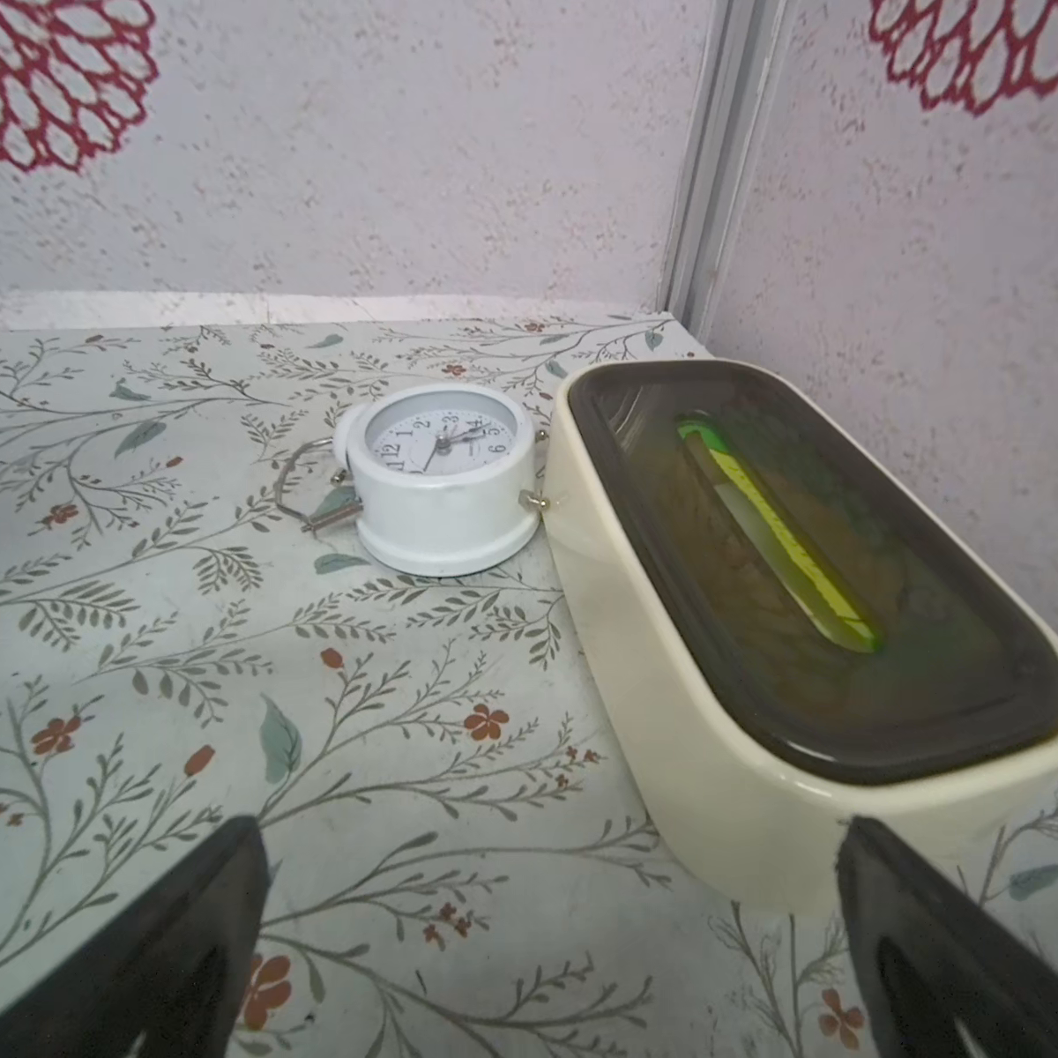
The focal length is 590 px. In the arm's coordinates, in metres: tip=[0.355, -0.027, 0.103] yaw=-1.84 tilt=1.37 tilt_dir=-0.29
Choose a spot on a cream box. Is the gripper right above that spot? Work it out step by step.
Cream box: pixel (707, 798)
Going straight down, the gripper lands at: (531, 1029)
Gap right in the picture ~ 0.043 m
Gap up in the picture ~ 0.037 m
Picture right, in the arm's axes = (cos(yaw), sin(yaw)) = (cos(-1.84), sin(-1.84)) = (-0.266, -0.964)
Picture up, in the arm's axes = (-sin(yaw), cos(yaw)) = (0.964, -0.266)
Move = gap right * picture right + gap up * picture up = 0.043 * (-0.266, -0.964) + 0.037 * (0.964, -0.266) = (0.024, -0.051) m
Goal = tip + move = (0.355, -0.027) + (0.024, -0.051) = (0.379, -0.078) m
Length of the move = sqrt(0.024**2 + (-0.051)**2) = 0.056 m
Lined up (within 0.02 m)? 0.056 >= 0.02, so no
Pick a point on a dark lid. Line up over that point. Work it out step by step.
Dark lid: pixel (774, 680)
Going straight down, the gripper lands at: (531, 1029)
Gap right in the picture ~ 0.058 m
Gap up in the picture ~ 0.053 m
Picture right, in the arm's axes = (cos(yaw), sin(yaw)) = (cos(-1.84), sin(-1.84)) = (-0.266, -0.964)
Picture up, in the arm's axes = (-sin(yaw), cos(yaw)) = (0.964, -0.266)
Move = gap right * picture right + gap up * picture up = 0.058 * (-0.266, -0.964) + 0.053 * (0.964, -0.266) = (0.036, -0.070) m
Goal = tip + move = (0.355, -0.027) + (0.036, -0.070) = (0.391, -0.097) m
Length of the move = sqrt(0.036**2 + (-0.070)**2) = 0.079 m
Lined up before the move (within 0.02 m)? 0.079 >= 0.02, so no
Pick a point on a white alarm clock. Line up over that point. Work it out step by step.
White alarm clock: pixel (438, 478)
Going straight down, the gripper lands at: (531, 1029)
Gap right in the picture ~ -0.044 m
Gap up in the picture ~ 0.149 m
Picture right, in the arm's axes = (cos(yaw), sin(yaw)) = (cos(-1.84), sin(-1.84)) = (-0.266, -0.964)
Picture up, in the arm's axes = (-sin(yaw), cos(yaw)) = (0.964, -0.266)
Move = gap right * picture right + gap up * picture up = -0.044 * (-0.266, -0.964) + 0.149 * (0.964, -0.266) = (0.155, 0.003) m
Goal = tip + move = (0.355, -0.027) + (0.155, 0.003) = (0.510, -0.024) m
Length of the move = sqrt(0.155**2 + 0.003**2) = 0.155 m
Lined up before the move (within 0.02 m)? 0.155 >= 0.02, so no
